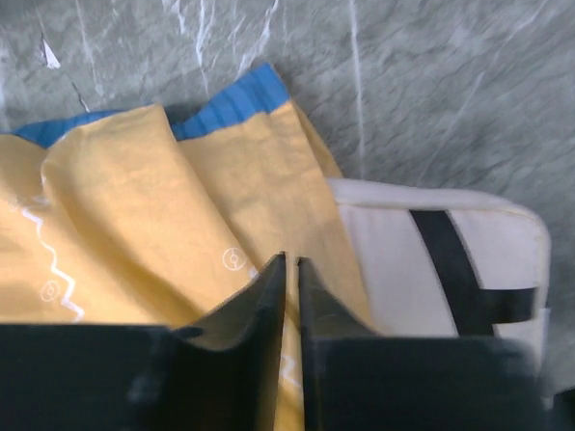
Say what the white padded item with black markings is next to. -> It is next to the yellow fabric with a coloured edge.
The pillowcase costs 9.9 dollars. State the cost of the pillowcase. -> 9.9 dollars
From fingertips to the pillow at [434, 265], what's the distance in inches? Just the number. -> 2.7
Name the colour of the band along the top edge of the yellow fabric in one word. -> Blue
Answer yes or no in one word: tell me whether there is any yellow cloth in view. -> Yes
